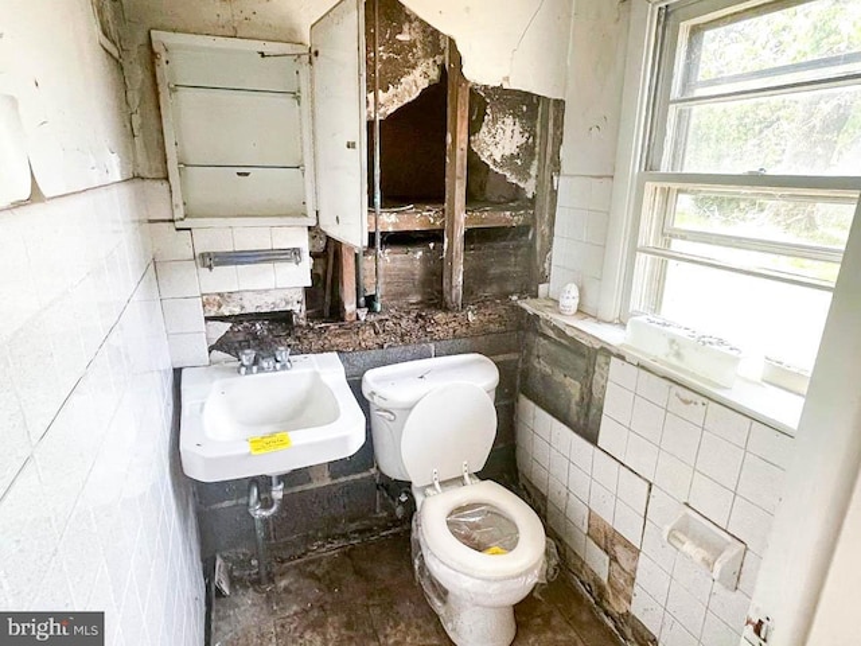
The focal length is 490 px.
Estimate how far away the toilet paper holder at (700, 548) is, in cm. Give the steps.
Endpoints: (670, 522), (741, 572)
Real size ≈ 22.9 cm
Size in pixels = √((741 - 670)² + (572 - 522)²) = 87 px
Depth = focal length × real size / size in pixels = 490 × 22.9 / 87 = 129.0 cm
